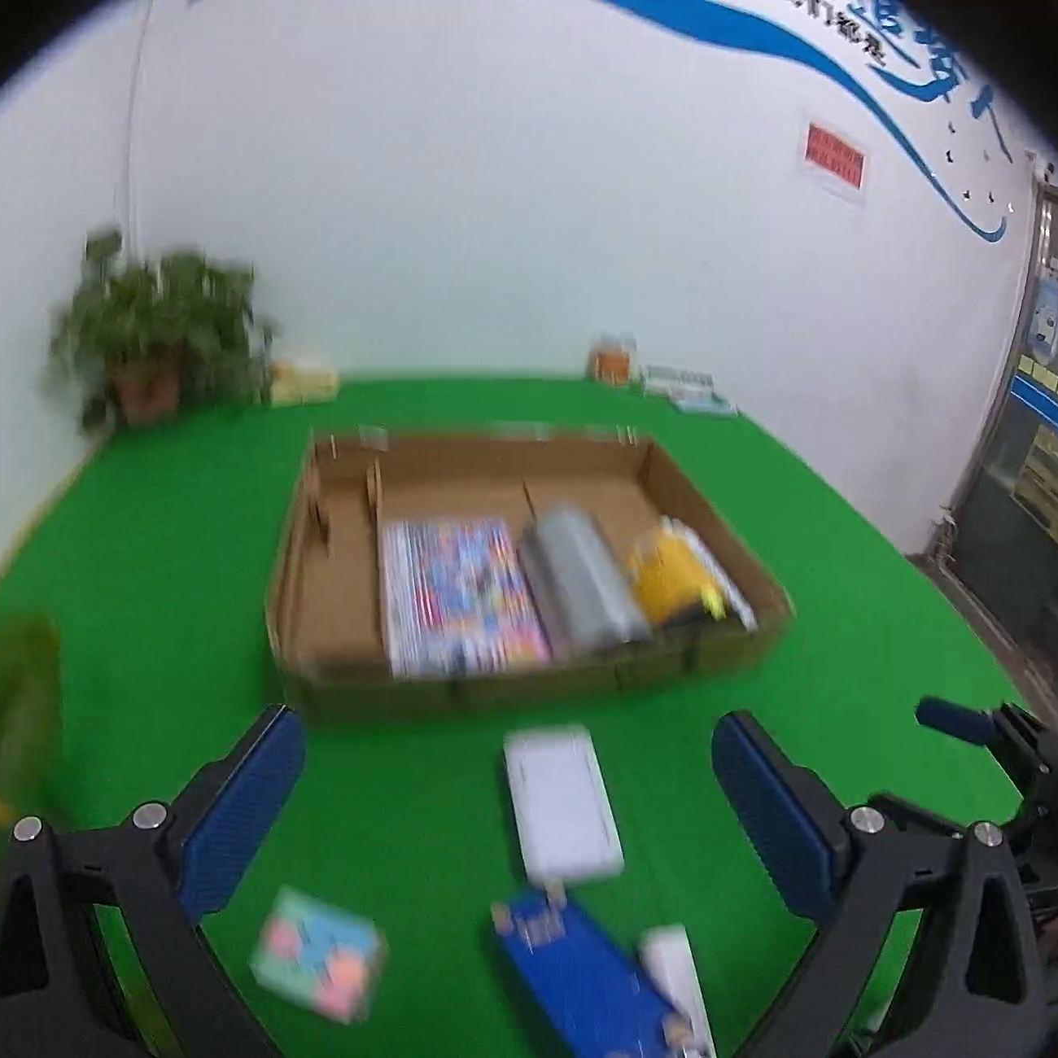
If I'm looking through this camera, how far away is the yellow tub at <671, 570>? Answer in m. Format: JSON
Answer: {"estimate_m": 0.411}
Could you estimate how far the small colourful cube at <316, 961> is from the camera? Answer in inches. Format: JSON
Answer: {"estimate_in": 7.3}
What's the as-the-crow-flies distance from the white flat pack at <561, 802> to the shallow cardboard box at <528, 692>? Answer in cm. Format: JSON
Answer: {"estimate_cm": 8.7}
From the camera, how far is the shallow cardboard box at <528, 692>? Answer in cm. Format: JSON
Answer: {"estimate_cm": 36.1}
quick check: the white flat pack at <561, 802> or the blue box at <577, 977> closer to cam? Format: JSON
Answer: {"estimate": "blue box"}
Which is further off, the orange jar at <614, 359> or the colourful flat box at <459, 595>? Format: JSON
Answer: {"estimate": "orange jar"}
